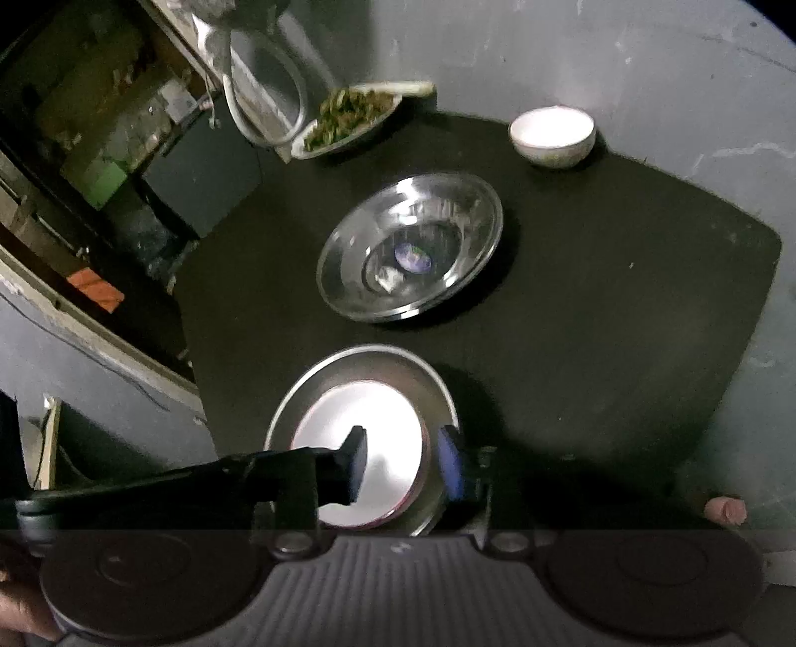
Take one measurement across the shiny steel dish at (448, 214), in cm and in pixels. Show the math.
True span ~ 16.2 cm
Edge pixels: (323, 300), (497, 194)
Apparent span = sqrt((497 - 323)**2 + (300 - 194)**2) = 204 px
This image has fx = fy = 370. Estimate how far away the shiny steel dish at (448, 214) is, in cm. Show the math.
Depth = focal length * true span / apparent span = 370 * 16.2 / 204 = 29.4 cm
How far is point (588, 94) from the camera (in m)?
0.255
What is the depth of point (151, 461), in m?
0.977
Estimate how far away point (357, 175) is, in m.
0.438
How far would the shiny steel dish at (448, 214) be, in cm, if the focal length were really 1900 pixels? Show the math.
Depth = focal length * true span / apparent span = 1900 * 16.2 / 204 = 150.9 cm
